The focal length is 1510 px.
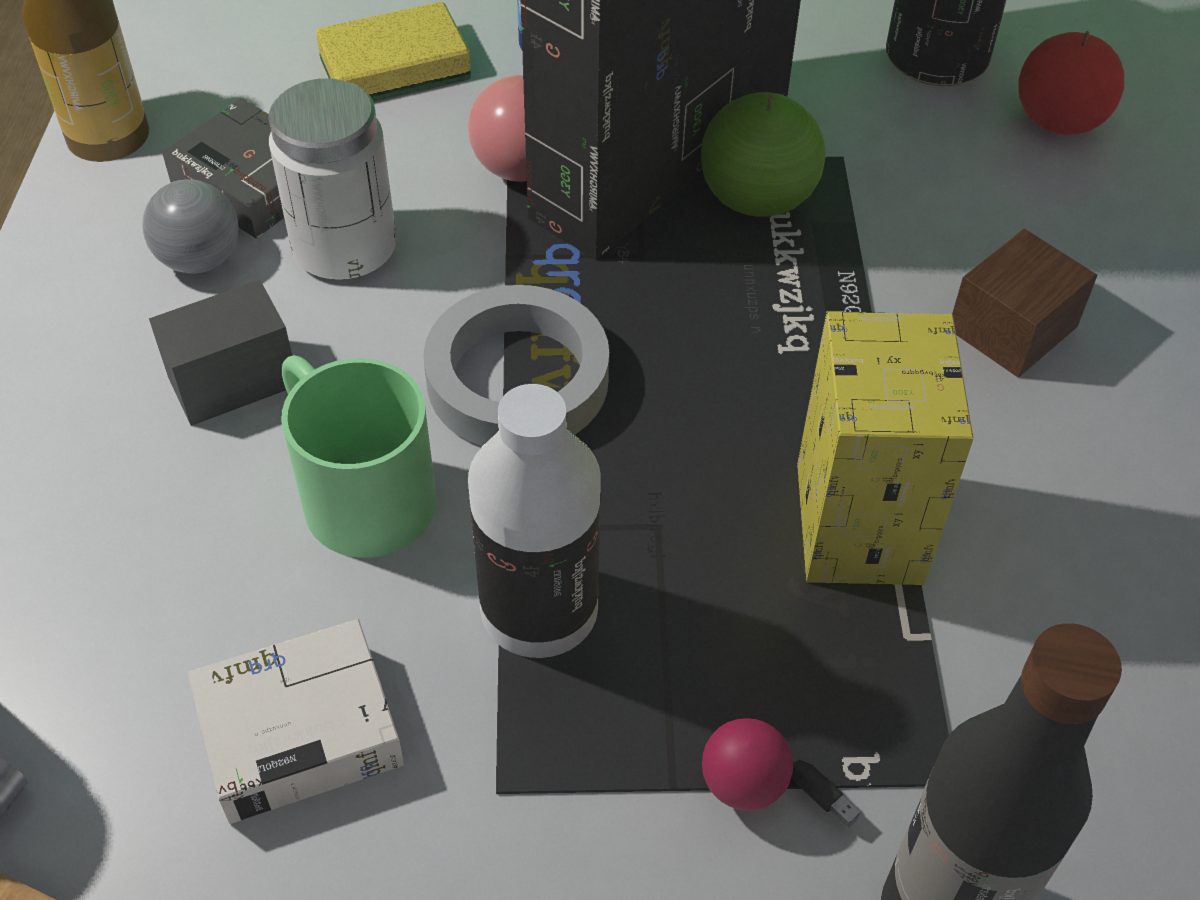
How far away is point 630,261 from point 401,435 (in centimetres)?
20.3

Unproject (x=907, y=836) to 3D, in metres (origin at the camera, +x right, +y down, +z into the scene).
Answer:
(0.131, 0.165, 0.645)

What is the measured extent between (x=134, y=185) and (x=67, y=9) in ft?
0.393

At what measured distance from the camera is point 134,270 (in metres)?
0.942

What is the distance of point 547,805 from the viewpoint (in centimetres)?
72.8

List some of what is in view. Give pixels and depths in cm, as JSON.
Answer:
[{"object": "ball", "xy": [747, 764], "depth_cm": 69.5}, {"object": "sponge", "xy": [396, 51], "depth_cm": 103.6}]

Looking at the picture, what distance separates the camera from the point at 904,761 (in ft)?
2.433

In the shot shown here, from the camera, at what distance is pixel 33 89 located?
219.1 cm

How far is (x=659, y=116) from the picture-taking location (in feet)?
2.993

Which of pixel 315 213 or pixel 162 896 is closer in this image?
pixel 162 896

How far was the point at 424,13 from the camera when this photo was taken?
106.2cm

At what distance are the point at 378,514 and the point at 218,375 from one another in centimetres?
13.9

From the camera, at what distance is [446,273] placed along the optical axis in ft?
3.095

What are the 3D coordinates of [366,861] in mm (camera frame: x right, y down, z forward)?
(-109, 193, 710)

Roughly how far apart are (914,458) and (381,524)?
276 millimetres

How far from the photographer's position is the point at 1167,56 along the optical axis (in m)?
1.083

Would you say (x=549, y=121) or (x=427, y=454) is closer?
(x=427, y=454)

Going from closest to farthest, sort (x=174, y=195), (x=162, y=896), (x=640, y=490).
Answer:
(x=162, y=896)
(x=640, y=490)
(x=174, y=195)
